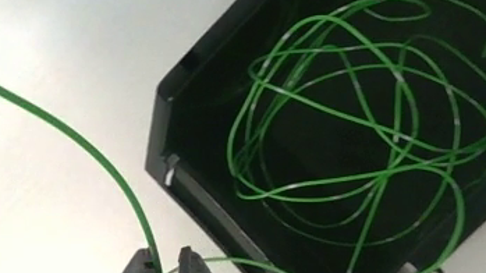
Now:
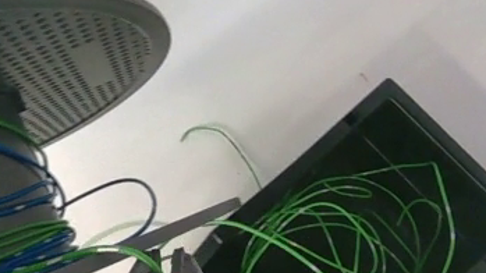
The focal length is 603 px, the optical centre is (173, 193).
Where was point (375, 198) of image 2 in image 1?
[441, 17]
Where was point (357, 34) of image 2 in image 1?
out of view
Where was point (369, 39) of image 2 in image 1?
out of view
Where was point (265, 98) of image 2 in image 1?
out of view
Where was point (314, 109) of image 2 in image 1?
out of view
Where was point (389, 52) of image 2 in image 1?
out of view
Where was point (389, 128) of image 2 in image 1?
out of view
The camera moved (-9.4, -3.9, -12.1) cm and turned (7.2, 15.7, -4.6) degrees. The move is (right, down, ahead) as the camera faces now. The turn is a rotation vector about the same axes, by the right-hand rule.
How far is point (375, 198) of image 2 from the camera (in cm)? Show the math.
In image 1: (441, 17)
Lens distortion: small
Without the rotation = (441, 17) rotated by (-7.2, -15.7, 4.6) degrees = (265, 121)
Parallax in x = 265 - 375 = -110 px
Pixels from centre = 265 - 173 = 92 px
Depth = (focal length * move right - pixels from centre * move ahead) / parallax = (603 * (-9.4) - 92 * (-12.1)) / (-110) = (-5668.2 - (-1113.2)) / (-110) = -4555 / (-110) = 41.4 cm
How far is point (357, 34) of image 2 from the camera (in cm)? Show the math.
In image 1: out of view, so can't triangulate
Depth ~ 44.4 cm
